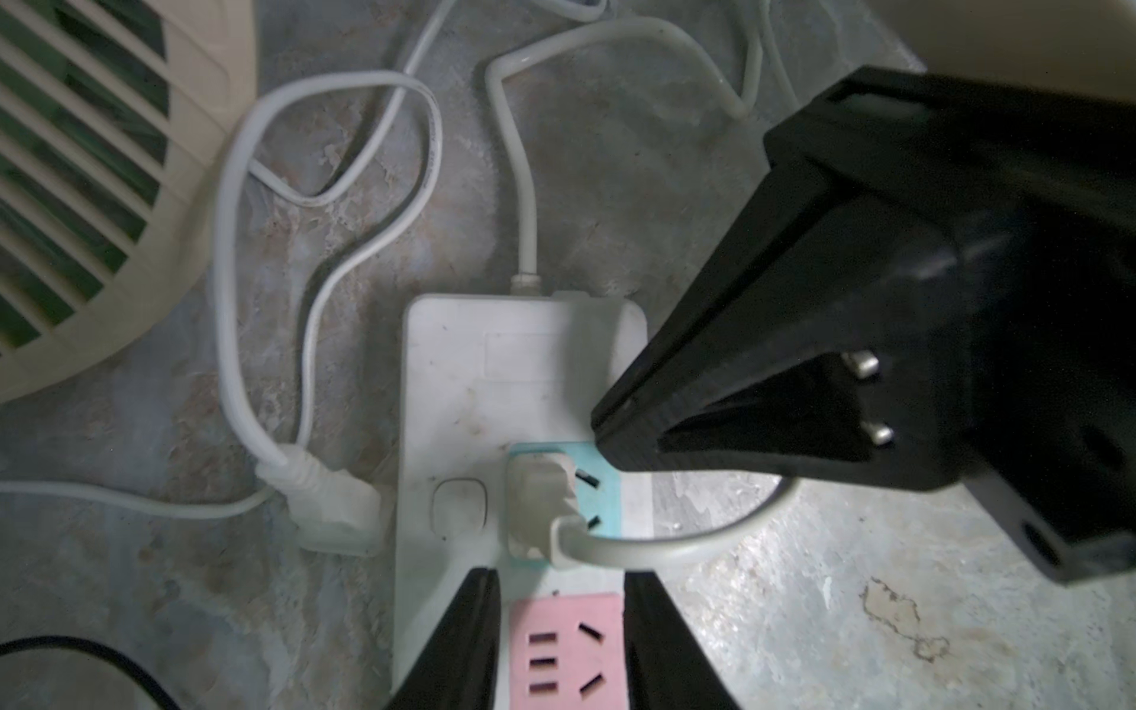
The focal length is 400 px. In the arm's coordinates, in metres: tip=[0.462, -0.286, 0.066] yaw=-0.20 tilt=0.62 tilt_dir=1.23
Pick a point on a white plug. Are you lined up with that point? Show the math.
White plug: at (542, 493)
Where the gripper would land, going straight down: (555, 555)
Error right in the picture ≈ -0.005 m
Error up in the picture ≈ 0.018 m
Picture right, in the arm's axes = (cos(yaw), sin(yaw)) = (cos(-0.20), sin(-0.20)) = (0.980, -0.199)
Picture up, in the arm's axes = (-sin(yaw), cos(yaw)) = (0.199, 0.980)
Move = error right × picture right + error up × picture up = -0.005 × (0.980, -0.199) + 0.018 × (0.199, 0.980) = (-0.001, 0.019) m
New position = tip + move = (0.462, -0.286) + (-0.001, 0.019) = (0.461, -0.267) m
Distance to move = √((-0.001)² + 0.019²) = 0.019 m
Lined up (within 0.02 m)? 0.019 < 0.02, so yes
